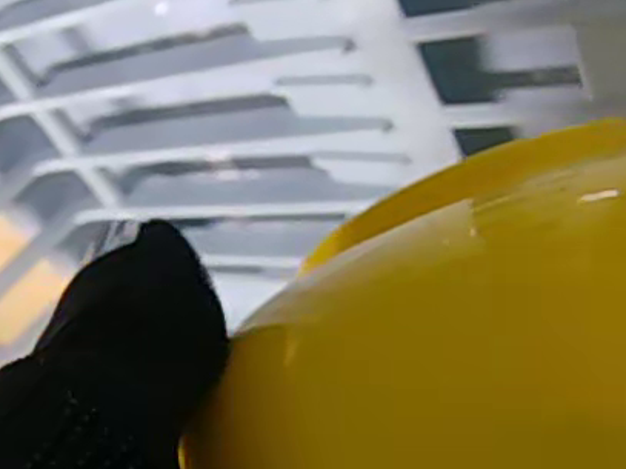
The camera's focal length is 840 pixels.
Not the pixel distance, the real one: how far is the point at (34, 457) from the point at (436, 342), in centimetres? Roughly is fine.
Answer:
It comes to 4 centimetres.
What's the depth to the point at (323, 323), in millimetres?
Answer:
About 98 millimetres from the camera.
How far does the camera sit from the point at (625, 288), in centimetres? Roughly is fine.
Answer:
The camera is 9 centimetres from the point at (625, 288).
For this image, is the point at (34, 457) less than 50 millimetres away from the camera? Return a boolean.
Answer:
false
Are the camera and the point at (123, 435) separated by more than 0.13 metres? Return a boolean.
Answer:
false
